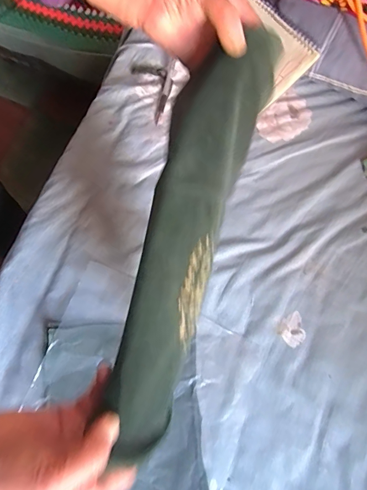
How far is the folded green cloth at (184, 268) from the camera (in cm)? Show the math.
Endpoints: (246, 30), (112, 465)
Actual size ≈ 36.2 cm
Apparent size = √((246 - 112)² + (465 - 30)²) = 455 px
Focal length ≈ 380 px
Depth = focal length · actual size / apparent size = 380 · 36.2 / 455 = 30.2 cm
